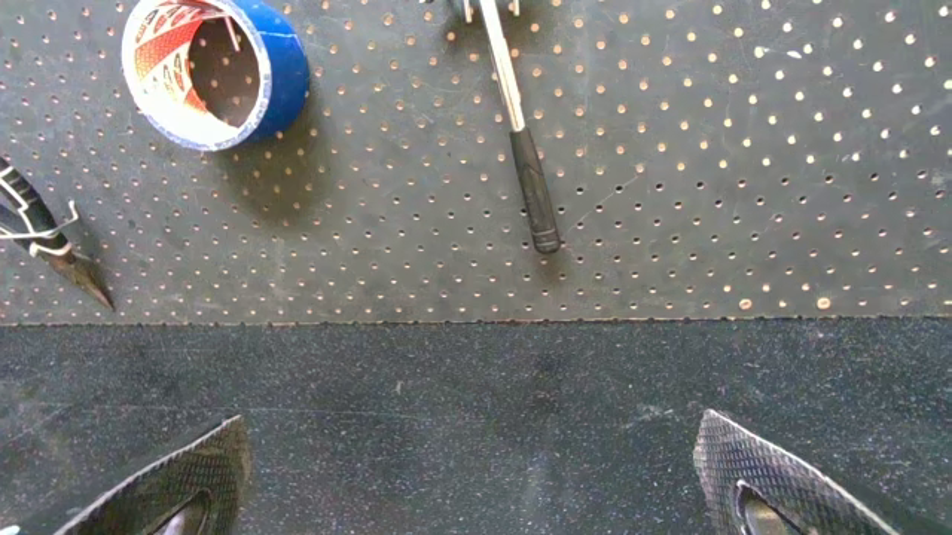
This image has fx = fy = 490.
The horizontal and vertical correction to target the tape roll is 18.4 centimeters to the left and 5.7 centimeters up.
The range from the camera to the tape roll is 31.2 centimeters.
